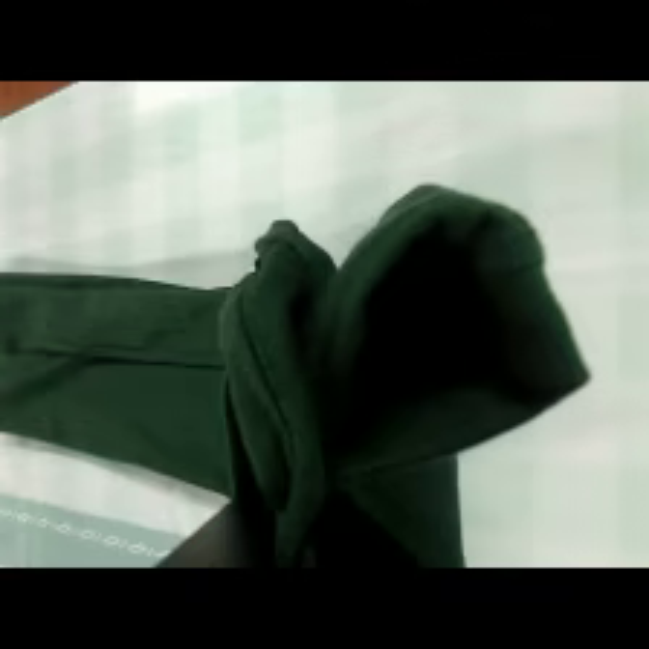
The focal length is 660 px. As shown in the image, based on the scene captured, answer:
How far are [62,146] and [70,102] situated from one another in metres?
0.04

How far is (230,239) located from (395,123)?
0.465ft

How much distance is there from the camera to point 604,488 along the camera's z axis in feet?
1.01

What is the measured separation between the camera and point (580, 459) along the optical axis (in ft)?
1.04

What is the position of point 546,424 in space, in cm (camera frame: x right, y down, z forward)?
(13.0, 3.1, 32.7)

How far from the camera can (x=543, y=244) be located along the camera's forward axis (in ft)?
1.07

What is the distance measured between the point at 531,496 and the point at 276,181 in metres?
0.25

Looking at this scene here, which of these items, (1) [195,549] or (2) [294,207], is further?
(2) [294,207]

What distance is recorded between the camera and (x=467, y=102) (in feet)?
1.16

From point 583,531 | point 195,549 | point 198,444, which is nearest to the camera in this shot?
point 195,549

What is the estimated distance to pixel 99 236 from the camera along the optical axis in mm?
562

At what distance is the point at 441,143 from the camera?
36.4 centimetres

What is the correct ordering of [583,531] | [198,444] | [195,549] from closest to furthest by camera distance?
1. [195,549]
2. [583,531]
3. [198,444]

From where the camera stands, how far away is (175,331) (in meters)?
0.46

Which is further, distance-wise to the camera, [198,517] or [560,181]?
[198,517]

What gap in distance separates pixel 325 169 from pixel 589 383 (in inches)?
7.86

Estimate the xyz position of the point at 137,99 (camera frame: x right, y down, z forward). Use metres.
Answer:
(-0.114, -0.206, 0.525)

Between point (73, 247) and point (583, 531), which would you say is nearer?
point (583, 531)

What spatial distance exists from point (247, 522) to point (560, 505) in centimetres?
22.2

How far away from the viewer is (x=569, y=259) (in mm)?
320

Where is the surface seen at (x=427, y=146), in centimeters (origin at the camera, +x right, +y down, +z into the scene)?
(8.1, -11.9, 36.9)

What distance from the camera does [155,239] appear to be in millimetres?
516

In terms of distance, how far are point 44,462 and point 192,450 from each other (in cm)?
21.7
